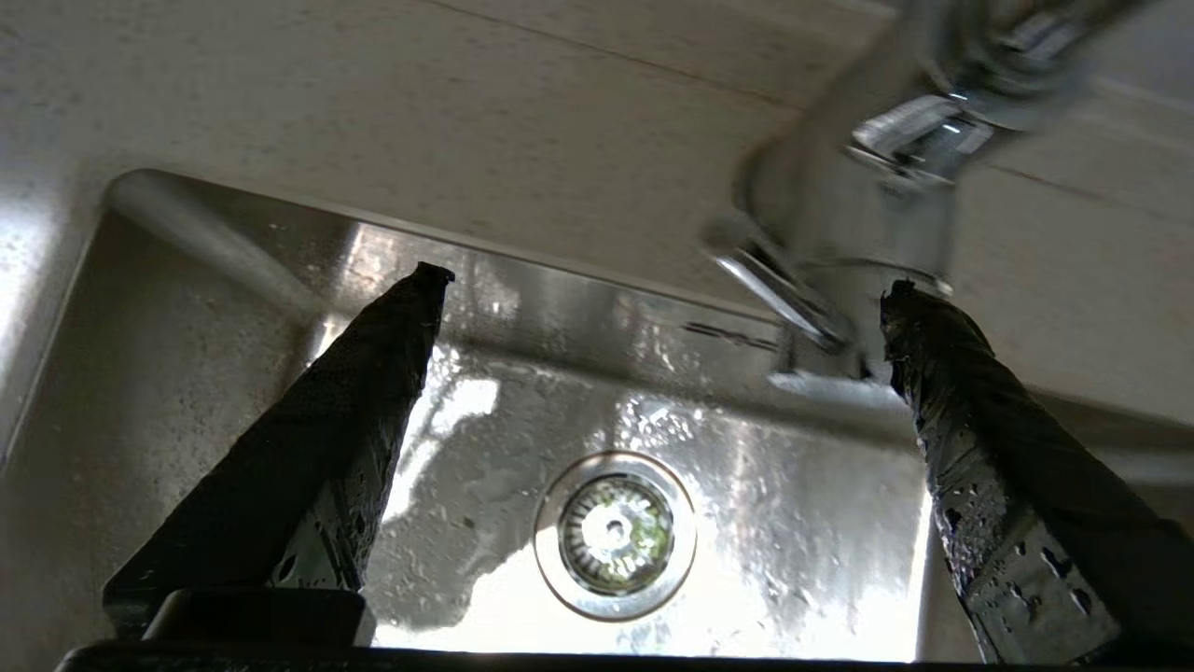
Query: Look at the drain seen at (616, 538). Is the tap seen at (972, 73) farther from the camera than that, or closer?
Result: closer
Query: Check this for me: is the drain seen at (616, 538) narrower than 7 cm? Write 1 for yes and 0 for no.
Result: 0
Query: In this photo, which way must the drain seen at (616, 538) travel vertically to reach the tap seen at (972, 73): up or down?
Result: up
